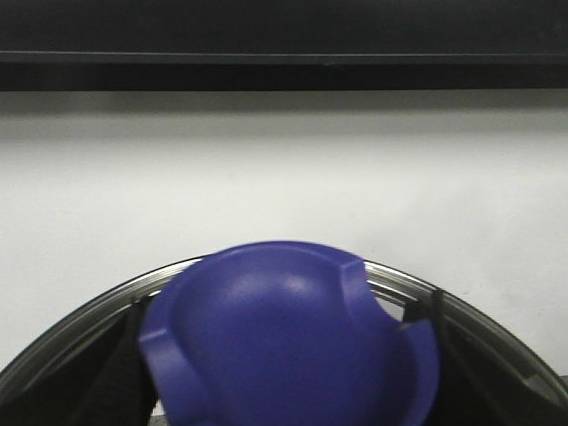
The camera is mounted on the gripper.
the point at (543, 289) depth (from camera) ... 461 mm
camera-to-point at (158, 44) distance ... 286 mm
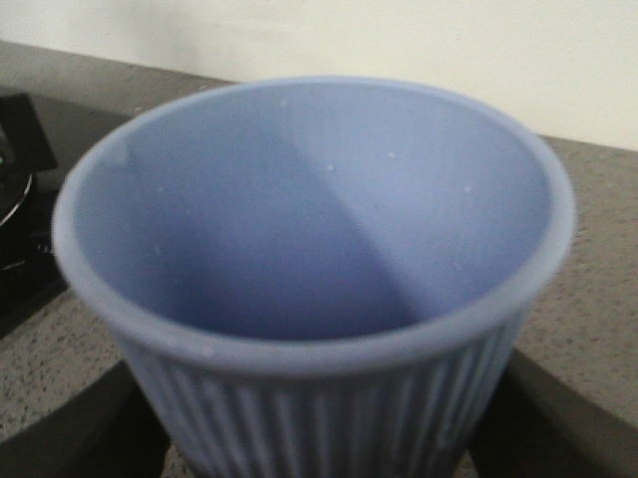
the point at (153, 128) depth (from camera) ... 100 mm
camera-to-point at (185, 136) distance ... 105 mm
